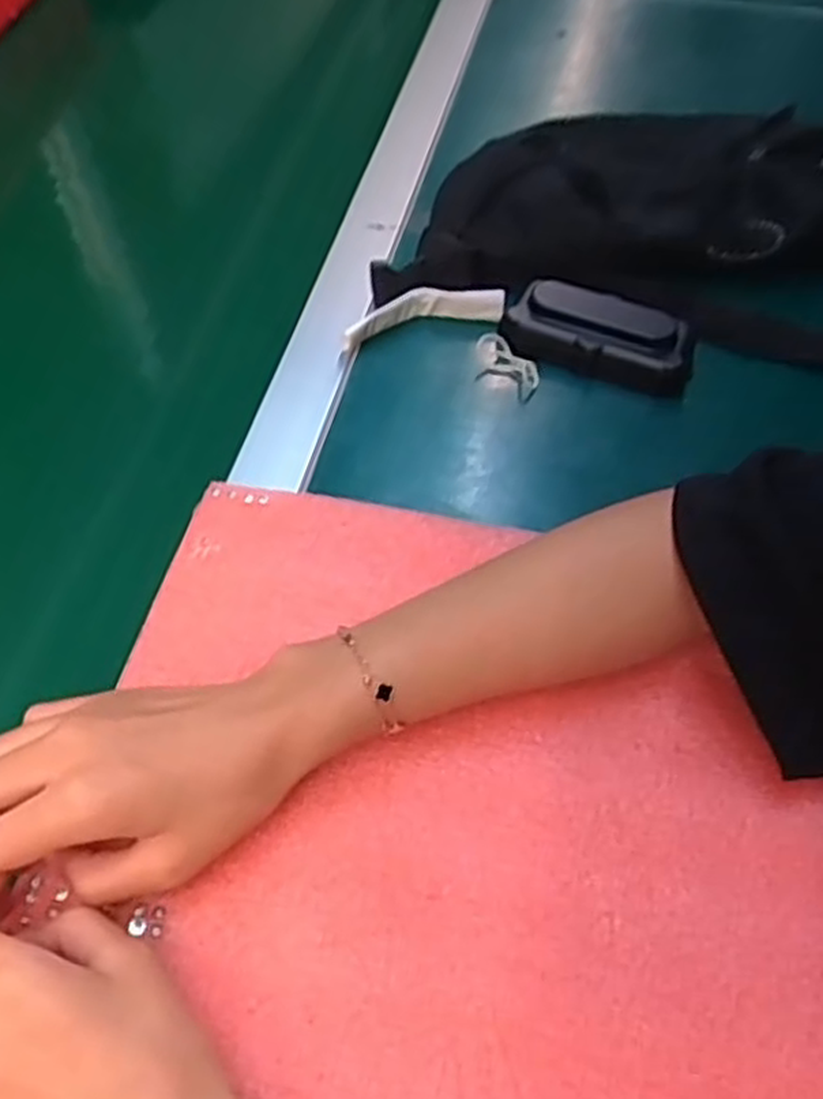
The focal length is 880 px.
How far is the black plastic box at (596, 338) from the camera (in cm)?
49.5
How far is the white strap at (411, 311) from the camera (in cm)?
51.3
